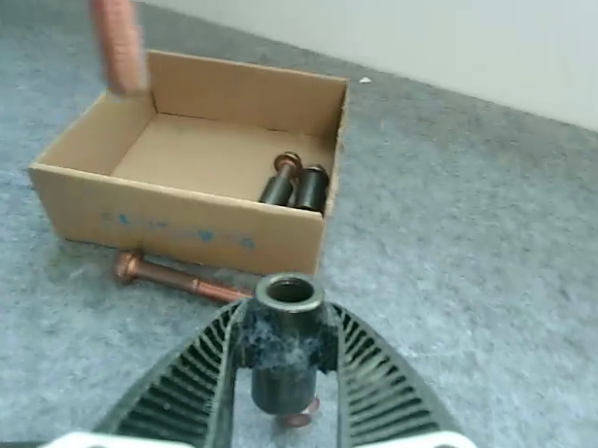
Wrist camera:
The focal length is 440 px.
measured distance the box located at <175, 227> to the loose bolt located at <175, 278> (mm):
28
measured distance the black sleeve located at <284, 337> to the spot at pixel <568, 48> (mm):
393
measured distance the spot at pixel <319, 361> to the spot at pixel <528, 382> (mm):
156
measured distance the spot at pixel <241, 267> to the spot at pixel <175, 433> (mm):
172
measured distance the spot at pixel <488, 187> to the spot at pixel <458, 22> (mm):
170
